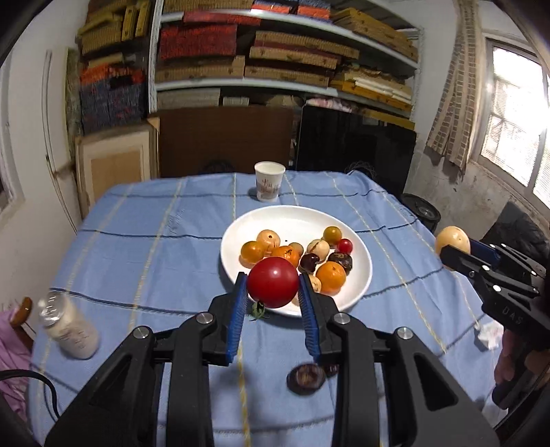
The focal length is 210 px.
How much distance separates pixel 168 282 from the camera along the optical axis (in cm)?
30.0

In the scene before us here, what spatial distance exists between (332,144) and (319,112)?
0.225m

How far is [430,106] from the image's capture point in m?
1.124

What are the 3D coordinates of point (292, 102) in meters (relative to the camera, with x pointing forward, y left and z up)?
(1.205, -0.134, 0.804)

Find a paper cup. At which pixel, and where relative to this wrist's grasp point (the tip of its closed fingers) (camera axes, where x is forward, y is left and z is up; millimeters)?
[269, 186], offset (356, 5, 129)

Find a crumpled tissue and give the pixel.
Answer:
(490,335)

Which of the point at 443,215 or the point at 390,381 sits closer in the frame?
the point at 390,381

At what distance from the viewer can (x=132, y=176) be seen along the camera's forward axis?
1059 mm

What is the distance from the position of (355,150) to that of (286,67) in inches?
27.89

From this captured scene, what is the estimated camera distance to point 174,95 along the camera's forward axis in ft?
3.281

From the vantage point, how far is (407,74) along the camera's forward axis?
117.6 centimetres

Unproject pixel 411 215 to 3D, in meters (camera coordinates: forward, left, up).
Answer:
(0.513, -0.403, 0.033)

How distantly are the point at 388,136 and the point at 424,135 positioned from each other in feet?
1.338

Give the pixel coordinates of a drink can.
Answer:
(69, 330)

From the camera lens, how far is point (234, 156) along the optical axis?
4.053 ft

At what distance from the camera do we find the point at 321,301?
0.092m

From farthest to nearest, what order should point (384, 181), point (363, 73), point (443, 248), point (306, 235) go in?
1. point (384, 181)
2. point (363, 73)
3. point (306, 235)
4. point (443, 248)

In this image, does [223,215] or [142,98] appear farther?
[142,98]

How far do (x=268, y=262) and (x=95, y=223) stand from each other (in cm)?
48.5

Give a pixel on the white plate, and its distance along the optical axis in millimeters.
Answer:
[361,275], 322 millimeters

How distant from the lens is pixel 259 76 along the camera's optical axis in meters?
1.017
